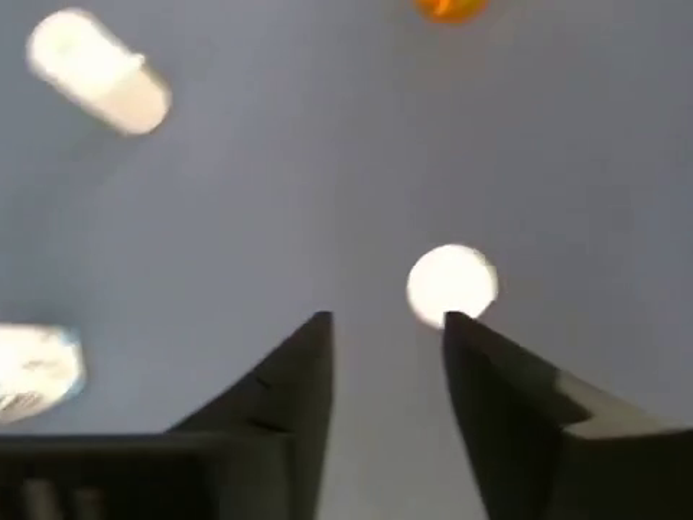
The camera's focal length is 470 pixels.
Distance (the point at [578, 396], the point at [539, 373]) (millimetres) = 8
the point at [55, 90] z distance from camera (millimetres) = 271
depth to the point at [614, 357] (millimetres) = 189
depth of the point at [539, 178] (millimetres) = 210
